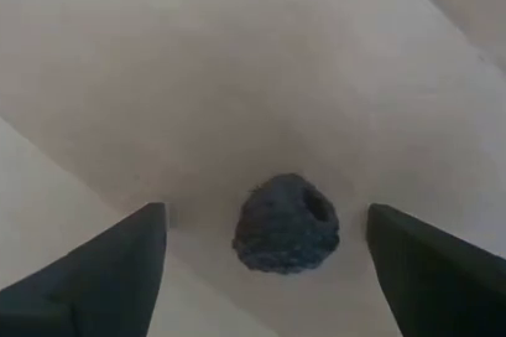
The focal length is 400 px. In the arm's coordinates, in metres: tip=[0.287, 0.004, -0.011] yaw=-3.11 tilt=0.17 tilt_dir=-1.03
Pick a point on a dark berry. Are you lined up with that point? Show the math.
Dark berry: at (287, 228)
Going straight down, the gripper lands at: (275, 222)
Error right in the picture: about 0.003 m
Error up in the picture: about 0.002 m
Picture right, in the arm's axes = (cos(yaw), sin(yaw)) = (cos(-3.11), sin(-3.11)) = (-1.000, -0.032)
Picture up, in the arm's axes = (-sin(yaw), cos(yaw)) = (0.032, -1.000)
Move = error right * picture right + error up * picture up = 0.003 * (-1.000, -0.032) + 0.002 * (0.032, -1.000) = (-0.003, -0.002) m
New position = tip + move = (0.287, 0.004) + (-0.003, -0.002) = (0.284, 0.002) m
Distance to move = sqrt((-0.003)^2 + (-0.002)^2) = 0.004 m
Lined up (within 0.02 m)? 0.004 < 0.02, so yes
